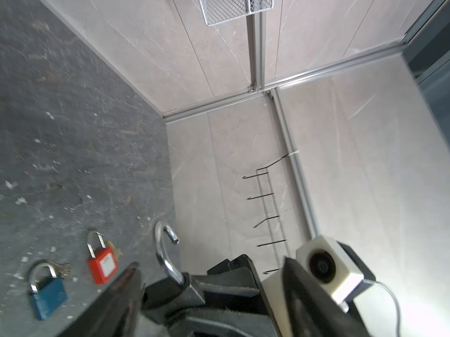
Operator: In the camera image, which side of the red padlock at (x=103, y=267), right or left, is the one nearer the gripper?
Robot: Right
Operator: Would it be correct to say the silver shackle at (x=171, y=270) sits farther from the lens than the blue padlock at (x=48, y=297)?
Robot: No
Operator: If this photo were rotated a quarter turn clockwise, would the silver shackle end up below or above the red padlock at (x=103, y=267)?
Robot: Below
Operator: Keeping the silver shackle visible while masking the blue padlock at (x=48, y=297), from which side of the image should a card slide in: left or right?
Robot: Left
